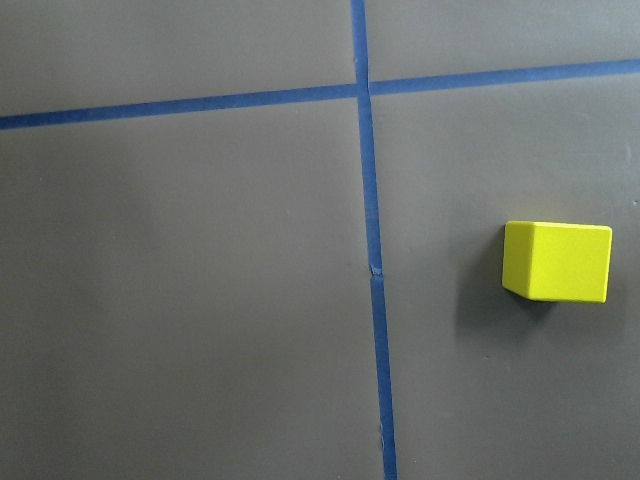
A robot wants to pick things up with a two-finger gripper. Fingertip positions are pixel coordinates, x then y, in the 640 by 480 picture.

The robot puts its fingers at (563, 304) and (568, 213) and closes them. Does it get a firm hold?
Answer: Yes

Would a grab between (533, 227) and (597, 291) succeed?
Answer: No

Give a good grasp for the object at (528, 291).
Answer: [[490, 278], [602, 222]]

